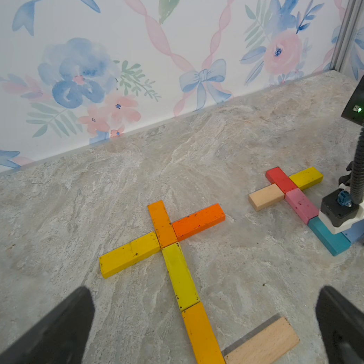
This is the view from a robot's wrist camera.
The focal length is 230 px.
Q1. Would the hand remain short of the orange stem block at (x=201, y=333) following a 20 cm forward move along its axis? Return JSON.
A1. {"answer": false}

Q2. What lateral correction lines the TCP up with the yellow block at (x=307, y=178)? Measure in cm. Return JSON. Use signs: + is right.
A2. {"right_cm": 19.6}

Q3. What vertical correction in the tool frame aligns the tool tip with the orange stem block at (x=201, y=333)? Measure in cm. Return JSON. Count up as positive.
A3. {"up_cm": -21.7}

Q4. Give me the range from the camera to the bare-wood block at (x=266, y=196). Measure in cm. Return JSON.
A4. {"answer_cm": 42.7}

